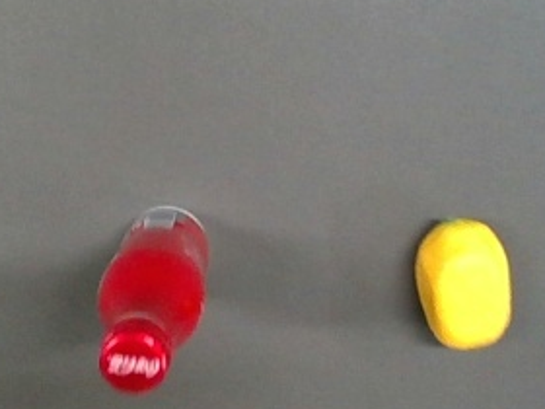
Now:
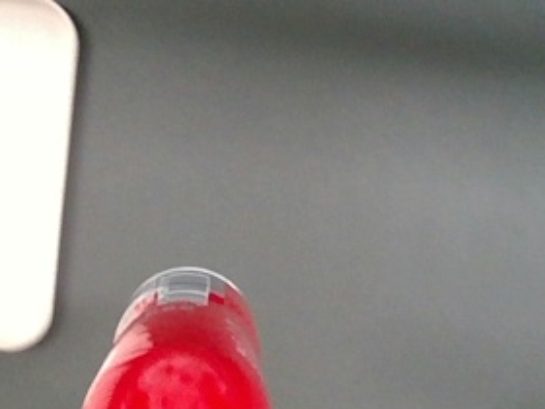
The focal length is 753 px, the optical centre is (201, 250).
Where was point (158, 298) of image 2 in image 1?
moved
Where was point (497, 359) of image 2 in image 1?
[323, 139]
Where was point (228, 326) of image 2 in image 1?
moved
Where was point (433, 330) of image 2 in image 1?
[231, 114]
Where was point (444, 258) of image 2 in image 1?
[227, 15]
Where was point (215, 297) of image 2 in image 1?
moved
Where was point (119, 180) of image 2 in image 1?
out of view
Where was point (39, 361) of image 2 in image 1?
out of view
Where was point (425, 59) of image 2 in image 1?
out of view
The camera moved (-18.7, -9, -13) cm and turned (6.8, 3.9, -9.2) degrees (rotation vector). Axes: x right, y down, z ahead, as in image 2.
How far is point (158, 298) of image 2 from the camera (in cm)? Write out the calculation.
Same point in image 1: it moved, so can't triangulate
Depth ≈ 20.6 cm
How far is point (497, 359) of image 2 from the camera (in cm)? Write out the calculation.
Same point in image 1: (323, 139)
Lens distortion: small
With the camera's turn undone = (323, 139) rotated by (-6.8, -3.9, 9.2) degrees = (279, 246)
Shift in x = 279 - 497 = -218 px
Pixels from centre = 279 - 201 = 78 px
Depth = (focal length * move right - pixels from centre * move ahead) / shift = (753 * (-18.7) - 78 * (-13)) / (-218) = (-14081.1 - (-1014)) / (-218) = -13067.1 / (-218) = 59.9 cm
